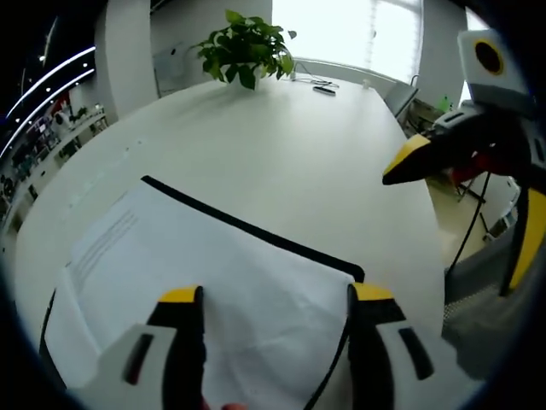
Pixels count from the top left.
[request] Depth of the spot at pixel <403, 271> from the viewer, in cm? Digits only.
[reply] 13.6
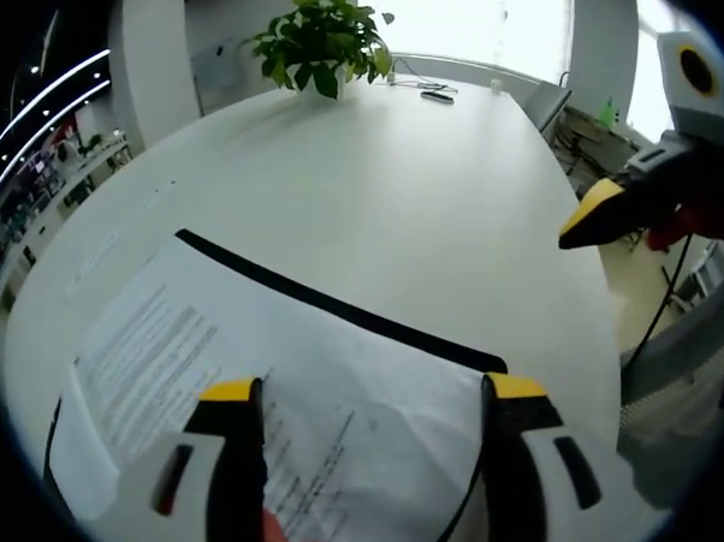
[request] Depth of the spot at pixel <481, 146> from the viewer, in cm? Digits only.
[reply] 35.2
